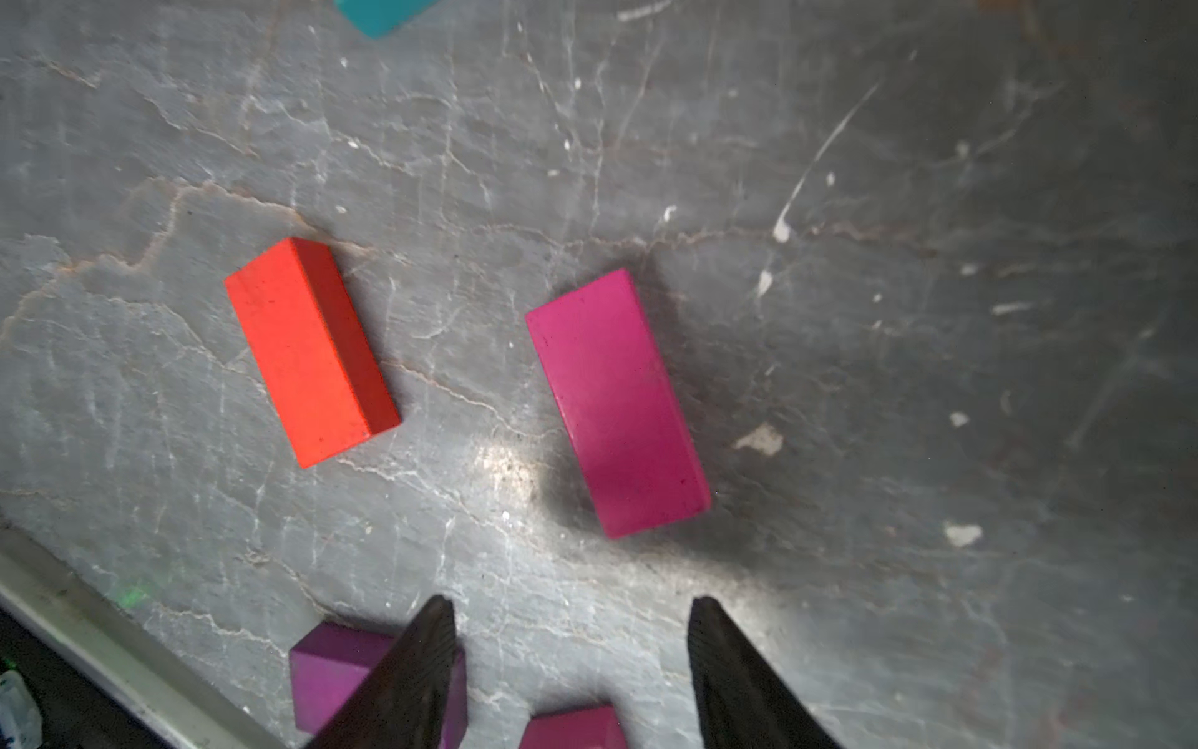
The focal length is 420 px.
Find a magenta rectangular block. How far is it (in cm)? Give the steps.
Position in the image: (615, 402)
Opposite edges: (575, 290), (663, 525)
Size in pixels = √((663 - 575)² + (525 - 290)²) = 251 px
Real size ≈ 6.0 cm
Distance from the camera = focal length × real size / size in pixels = 420 × 6.0 / 251 = 10.0 cm
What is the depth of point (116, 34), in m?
0.145
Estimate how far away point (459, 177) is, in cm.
12.4
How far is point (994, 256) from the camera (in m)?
0.098
